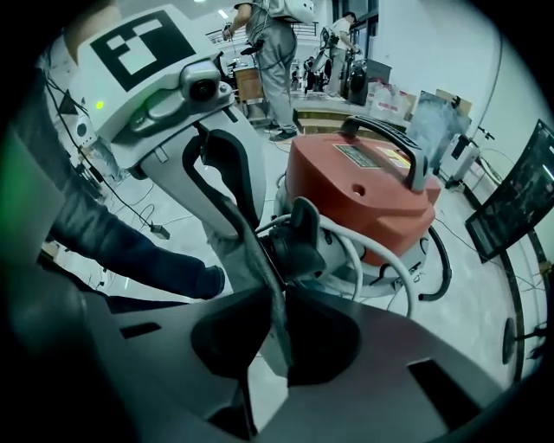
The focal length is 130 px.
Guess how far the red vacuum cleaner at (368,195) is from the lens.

Its depth is about 0.098 m.

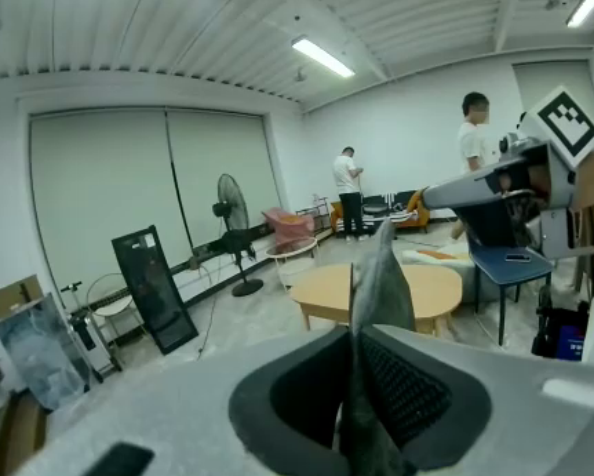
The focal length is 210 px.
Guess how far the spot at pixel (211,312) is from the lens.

Its depth is about 2.353 m.

